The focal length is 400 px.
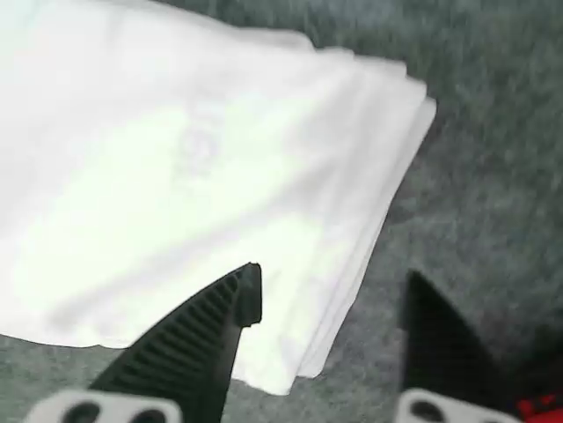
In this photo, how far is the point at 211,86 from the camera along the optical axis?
0.492 ft

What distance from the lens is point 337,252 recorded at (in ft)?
0.587

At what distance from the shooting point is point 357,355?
20.4cm

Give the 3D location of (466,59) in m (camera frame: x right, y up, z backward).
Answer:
(0.064, 0.056, -0.145)

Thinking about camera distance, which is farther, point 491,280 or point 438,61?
point 491,280

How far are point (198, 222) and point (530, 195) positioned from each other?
0.461 feet

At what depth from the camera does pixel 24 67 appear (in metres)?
0.148

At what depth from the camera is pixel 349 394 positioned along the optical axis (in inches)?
8.47

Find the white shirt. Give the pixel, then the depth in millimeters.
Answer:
[132, 239], 177 millimeters

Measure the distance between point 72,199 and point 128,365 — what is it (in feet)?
0.359

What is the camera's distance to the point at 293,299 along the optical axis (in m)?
0.189

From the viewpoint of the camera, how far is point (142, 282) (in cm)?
18.6

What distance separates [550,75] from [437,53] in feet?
0.143

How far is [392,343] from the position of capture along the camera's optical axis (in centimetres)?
20.0

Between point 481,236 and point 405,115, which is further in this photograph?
point 481,236

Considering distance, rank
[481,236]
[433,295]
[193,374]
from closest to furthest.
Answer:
[193,374] < [433,295] < [481,236]

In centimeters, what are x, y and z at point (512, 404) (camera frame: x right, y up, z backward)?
(4.3, -3.7, -7.7)

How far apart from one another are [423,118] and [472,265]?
7.3 centimetres
